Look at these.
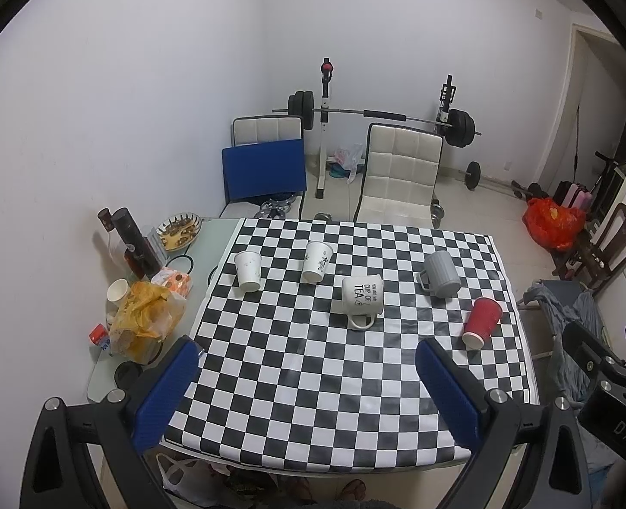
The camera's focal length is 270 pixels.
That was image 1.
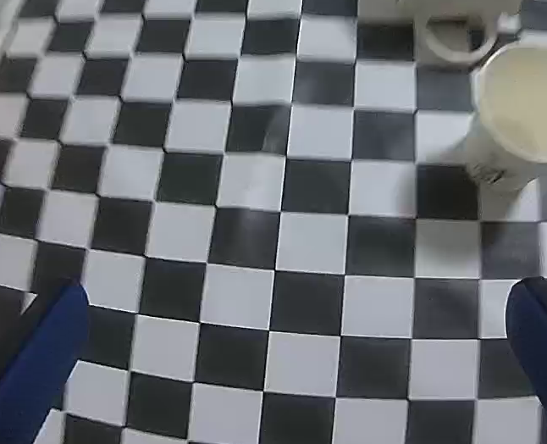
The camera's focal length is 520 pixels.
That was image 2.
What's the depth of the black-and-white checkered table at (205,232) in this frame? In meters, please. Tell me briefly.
Approximately 0.346 m.
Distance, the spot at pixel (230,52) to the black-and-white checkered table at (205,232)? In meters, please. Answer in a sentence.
They're about 0.141 m apart.
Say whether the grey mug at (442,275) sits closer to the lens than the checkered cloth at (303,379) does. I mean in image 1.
nope
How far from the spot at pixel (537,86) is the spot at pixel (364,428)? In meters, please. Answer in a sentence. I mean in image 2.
The distance is about 0.228 m.
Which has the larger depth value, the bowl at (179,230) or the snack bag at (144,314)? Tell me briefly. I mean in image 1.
the bowl
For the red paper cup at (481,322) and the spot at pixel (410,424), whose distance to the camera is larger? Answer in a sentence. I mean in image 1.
The red paper cup at (481,322) is the farther one.
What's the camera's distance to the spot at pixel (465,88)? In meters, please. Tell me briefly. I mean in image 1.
Close to 1.771 m.
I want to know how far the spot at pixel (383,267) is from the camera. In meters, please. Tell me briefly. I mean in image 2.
About 0.327 m from the camera.
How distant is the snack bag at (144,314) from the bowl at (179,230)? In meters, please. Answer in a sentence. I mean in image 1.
I get 0.444 m.
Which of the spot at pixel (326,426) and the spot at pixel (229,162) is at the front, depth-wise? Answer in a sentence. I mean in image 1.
That would be the spot at pixel (326,426).
